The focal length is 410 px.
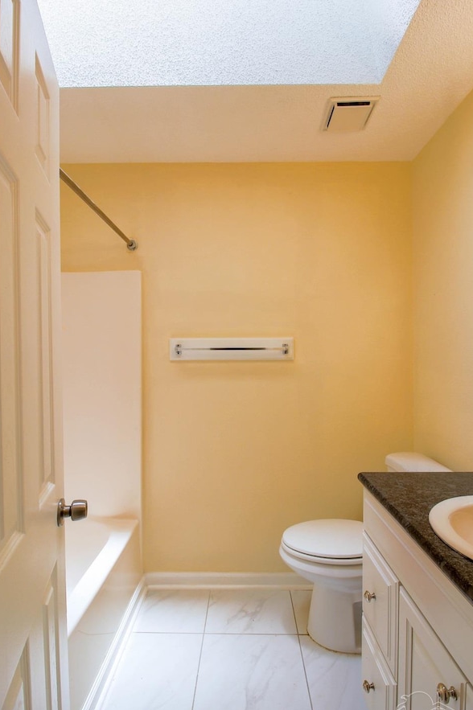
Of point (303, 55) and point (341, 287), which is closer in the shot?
point (303, 55)

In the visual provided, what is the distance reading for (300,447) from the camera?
221 cm

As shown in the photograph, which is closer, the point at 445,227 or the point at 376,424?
the point at 445,227

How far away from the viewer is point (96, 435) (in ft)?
7.13

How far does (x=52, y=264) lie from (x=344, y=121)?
1471 millimetres

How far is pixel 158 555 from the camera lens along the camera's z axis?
2.21m

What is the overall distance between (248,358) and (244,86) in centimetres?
119

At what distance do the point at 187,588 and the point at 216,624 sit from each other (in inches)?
13.2

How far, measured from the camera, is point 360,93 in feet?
5.33

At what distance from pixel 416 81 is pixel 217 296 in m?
1.23

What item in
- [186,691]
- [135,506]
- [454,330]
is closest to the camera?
[186,691]

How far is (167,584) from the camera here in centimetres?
220

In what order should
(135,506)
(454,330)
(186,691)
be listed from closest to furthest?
(186,691) < (454,330) < (135,506)

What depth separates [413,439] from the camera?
2.21 metres

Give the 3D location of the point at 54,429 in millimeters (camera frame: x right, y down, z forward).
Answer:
(-427, 176, 959)

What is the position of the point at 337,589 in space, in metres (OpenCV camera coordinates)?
(0.42, 0.98, 1.71)

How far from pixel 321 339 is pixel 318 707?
1.54 m

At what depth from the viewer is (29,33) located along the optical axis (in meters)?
0.79

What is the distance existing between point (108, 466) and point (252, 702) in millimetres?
1207

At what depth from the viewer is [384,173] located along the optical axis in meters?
2.21

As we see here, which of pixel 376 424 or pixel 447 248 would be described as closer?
pixel 447 248

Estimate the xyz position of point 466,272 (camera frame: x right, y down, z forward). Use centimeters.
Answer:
(94, -33, 171)

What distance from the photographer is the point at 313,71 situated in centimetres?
157
